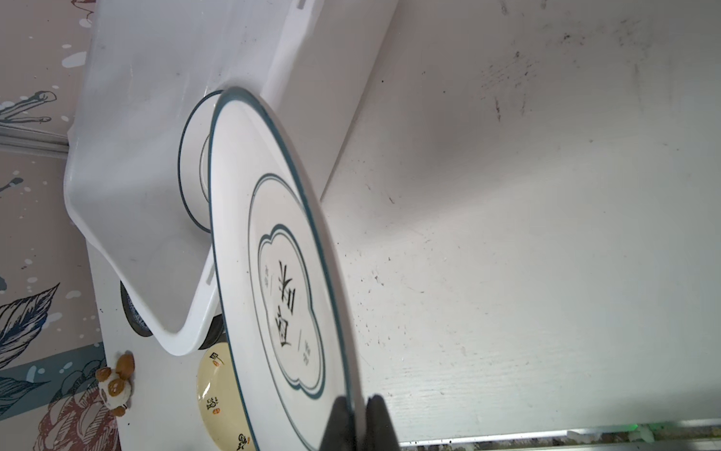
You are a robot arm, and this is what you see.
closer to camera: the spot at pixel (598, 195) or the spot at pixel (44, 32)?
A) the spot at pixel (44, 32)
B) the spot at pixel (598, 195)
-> B
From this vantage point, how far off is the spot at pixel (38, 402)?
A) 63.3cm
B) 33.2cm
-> A
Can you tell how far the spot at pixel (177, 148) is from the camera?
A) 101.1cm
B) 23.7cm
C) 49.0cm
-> C
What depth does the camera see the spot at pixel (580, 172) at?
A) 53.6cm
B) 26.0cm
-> B
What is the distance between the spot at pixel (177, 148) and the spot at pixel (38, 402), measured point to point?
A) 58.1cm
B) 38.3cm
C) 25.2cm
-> A
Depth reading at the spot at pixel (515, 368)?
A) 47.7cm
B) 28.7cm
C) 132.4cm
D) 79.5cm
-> B
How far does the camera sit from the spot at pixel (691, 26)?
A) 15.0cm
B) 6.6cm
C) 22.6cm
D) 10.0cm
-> C
